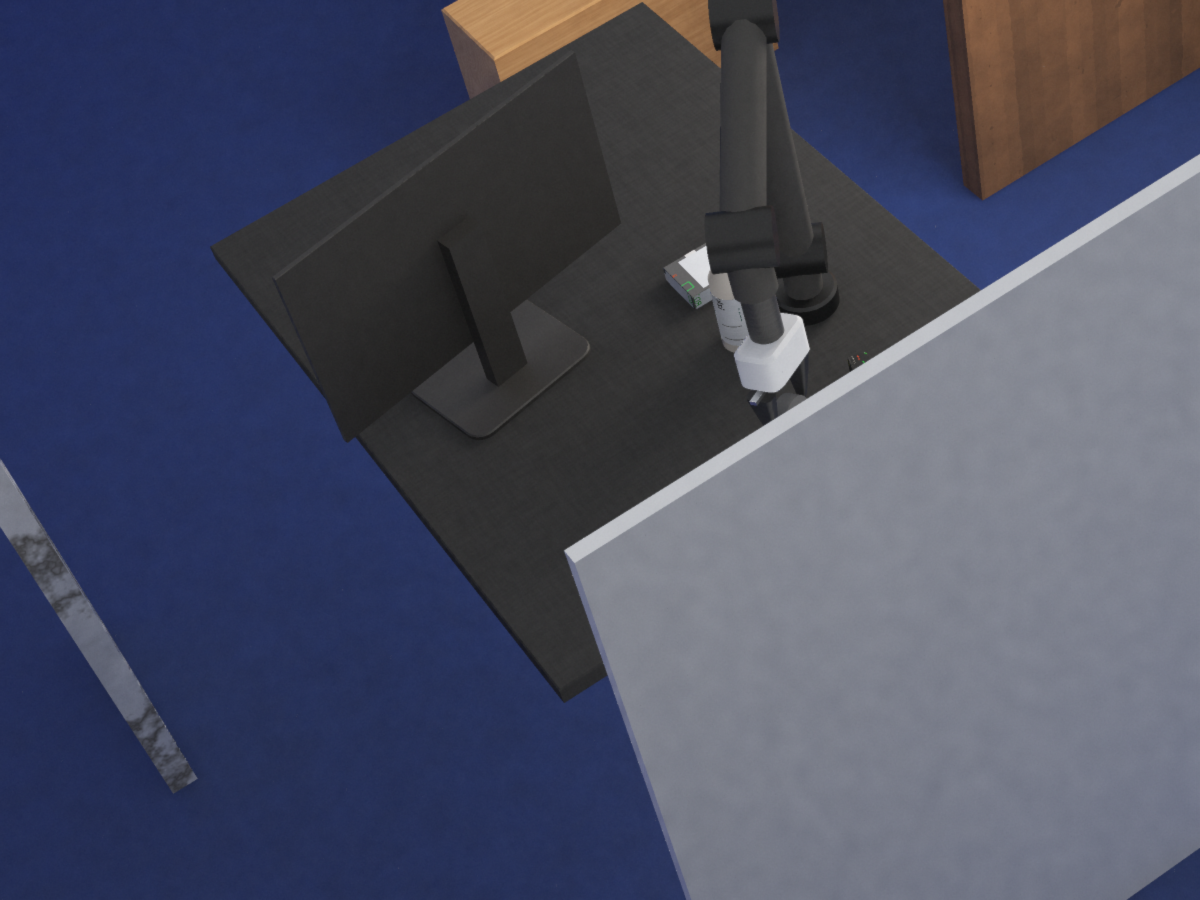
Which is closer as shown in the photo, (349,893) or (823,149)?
(349,893)

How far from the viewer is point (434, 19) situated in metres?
5.054

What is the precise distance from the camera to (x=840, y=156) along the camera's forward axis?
4.503 m

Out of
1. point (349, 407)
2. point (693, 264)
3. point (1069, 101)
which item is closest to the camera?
point (349, 407)

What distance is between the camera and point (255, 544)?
13.624 ft

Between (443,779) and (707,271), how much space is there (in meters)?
1.063

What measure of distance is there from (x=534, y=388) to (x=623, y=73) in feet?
2.151

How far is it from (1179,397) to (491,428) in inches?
36.90

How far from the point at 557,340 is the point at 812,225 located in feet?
1.297

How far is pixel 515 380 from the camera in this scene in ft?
10.222

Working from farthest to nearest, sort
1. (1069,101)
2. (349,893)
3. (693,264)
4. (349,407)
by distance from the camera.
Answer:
(1069,101) → (349,893) → (693,264) → (349,407)

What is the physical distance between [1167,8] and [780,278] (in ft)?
5.143

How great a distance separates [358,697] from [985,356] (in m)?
1.809

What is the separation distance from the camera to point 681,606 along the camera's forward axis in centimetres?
232.5

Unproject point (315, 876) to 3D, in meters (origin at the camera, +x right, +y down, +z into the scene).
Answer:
(-0.460, 0.689, 3.664)

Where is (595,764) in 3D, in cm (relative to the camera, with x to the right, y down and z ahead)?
(-0.7, 51.3, 369.4)

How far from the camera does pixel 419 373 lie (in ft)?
9.944

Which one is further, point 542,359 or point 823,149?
point 823,149

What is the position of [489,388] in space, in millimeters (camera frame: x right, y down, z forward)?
(-152, -85, 3116)

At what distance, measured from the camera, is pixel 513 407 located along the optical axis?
3.084 m

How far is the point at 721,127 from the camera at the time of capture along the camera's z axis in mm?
2561

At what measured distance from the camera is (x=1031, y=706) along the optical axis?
2846 millimetres
